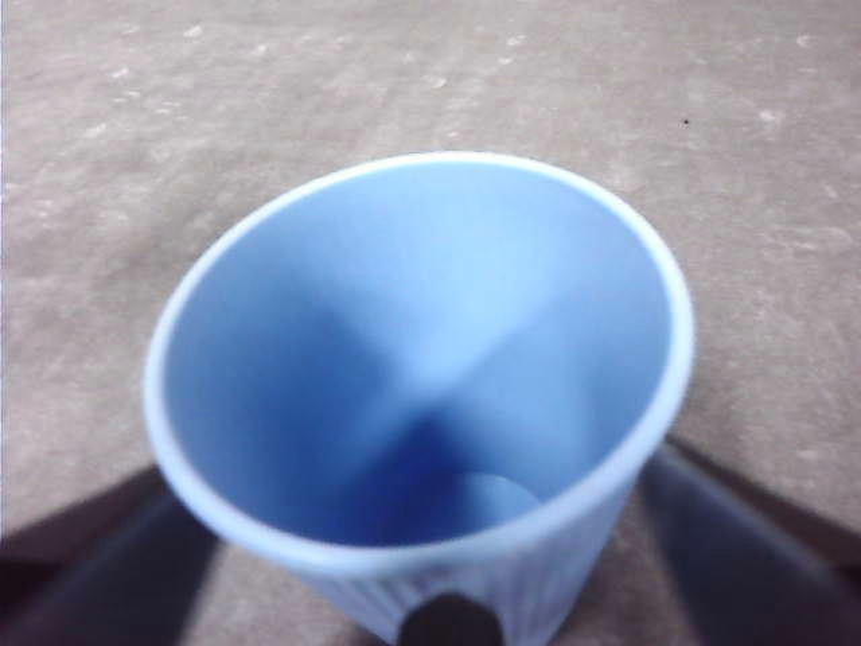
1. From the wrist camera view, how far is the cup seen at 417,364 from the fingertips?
The separation between the fingertips and the cup seen at 417,364 measures 2.1 centimeters.
